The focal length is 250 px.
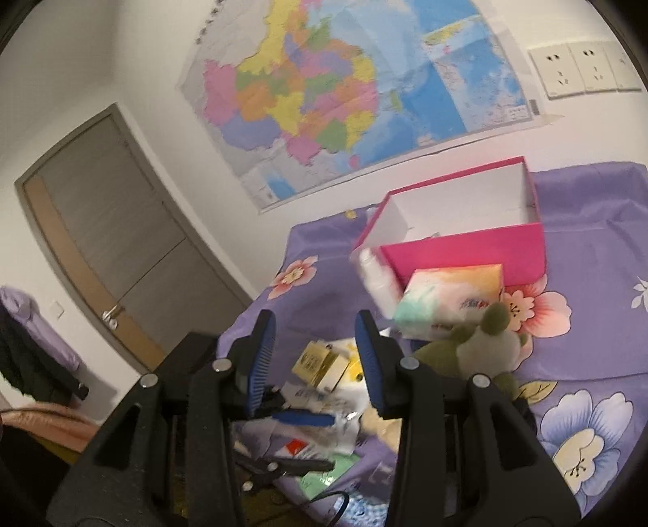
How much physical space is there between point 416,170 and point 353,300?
0.972ft

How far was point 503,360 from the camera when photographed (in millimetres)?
169

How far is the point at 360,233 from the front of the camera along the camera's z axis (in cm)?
63.3

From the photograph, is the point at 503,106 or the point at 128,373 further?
the point at 128,373

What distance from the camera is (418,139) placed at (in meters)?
0.41

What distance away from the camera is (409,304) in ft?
0.94

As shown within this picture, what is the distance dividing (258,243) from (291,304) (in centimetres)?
63.3

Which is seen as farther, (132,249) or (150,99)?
(132,249)

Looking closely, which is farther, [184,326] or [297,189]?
[184,326]

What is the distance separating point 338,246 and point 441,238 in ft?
1.36

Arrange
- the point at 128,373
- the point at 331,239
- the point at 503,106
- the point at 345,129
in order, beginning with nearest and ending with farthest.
the point at 503,106 < the point at 345,129 < the point at 331,239 < the point at 128,373

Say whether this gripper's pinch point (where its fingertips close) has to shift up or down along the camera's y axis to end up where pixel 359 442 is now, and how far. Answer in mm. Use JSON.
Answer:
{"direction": "down", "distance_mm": 169}

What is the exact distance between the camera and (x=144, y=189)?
4.077 ft

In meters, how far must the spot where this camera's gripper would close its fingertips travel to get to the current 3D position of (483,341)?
0.17

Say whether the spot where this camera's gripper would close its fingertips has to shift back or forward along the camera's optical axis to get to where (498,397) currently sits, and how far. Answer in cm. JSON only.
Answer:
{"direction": "back", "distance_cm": 7.8}

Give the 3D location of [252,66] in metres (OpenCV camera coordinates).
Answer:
(-0.158, -0.481, 0.483)

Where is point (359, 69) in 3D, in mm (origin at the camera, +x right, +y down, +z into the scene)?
(83, -354, 371)

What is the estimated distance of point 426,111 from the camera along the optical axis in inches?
14.27

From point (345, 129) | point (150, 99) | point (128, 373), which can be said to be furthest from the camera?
point (128, 373)

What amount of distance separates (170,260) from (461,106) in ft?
5.09

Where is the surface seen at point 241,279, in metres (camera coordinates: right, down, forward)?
(-0.486, 0.147, 1.631)

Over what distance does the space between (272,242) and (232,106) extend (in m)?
0.58

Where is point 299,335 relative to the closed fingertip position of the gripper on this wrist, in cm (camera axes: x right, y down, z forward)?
(-3.3, 11.9, 36.1)

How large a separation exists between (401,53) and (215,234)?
4.508 feet

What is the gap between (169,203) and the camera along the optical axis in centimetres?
134.3

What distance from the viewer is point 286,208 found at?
830 mm

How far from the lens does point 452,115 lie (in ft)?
1.11
